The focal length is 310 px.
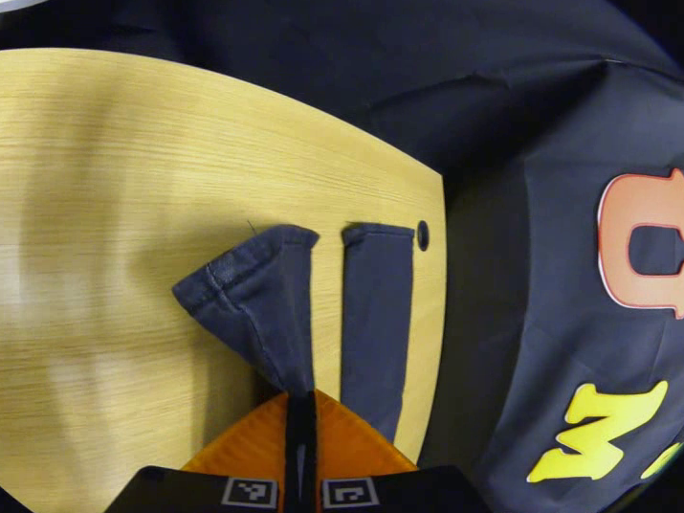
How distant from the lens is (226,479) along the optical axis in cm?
5.7

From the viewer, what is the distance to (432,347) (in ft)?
1.880

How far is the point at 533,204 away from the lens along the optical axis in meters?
0.481

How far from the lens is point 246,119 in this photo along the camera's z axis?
0.221 metres

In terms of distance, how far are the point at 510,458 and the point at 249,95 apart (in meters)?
0.859

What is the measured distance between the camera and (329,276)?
30.9 cm

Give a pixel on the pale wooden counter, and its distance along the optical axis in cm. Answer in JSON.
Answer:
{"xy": [80, 238], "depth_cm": 12.9}

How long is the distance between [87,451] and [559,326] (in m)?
0.674

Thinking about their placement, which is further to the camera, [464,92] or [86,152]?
[464,92]

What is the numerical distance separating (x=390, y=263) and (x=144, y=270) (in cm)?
29.8

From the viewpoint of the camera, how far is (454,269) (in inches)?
23.47

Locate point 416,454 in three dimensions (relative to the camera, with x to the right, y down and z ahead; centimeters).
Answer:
(21.1, 57.0, 62.0)

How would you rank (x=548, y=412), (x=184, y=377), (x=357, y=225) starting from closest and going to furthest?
(x=184, y=377) → (x=357, y=225) → (x=548, y=412)

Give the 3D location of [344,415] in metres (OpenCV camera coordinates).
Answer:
(0.003, 0.076, 0.113)

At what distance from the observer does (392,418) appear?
0.435 meters

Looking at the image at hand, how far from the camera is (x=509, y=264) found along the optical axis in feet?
1.695

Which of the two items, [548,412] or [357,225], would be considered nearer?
[357,225]

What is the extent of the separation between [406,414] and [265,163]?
0.548 m
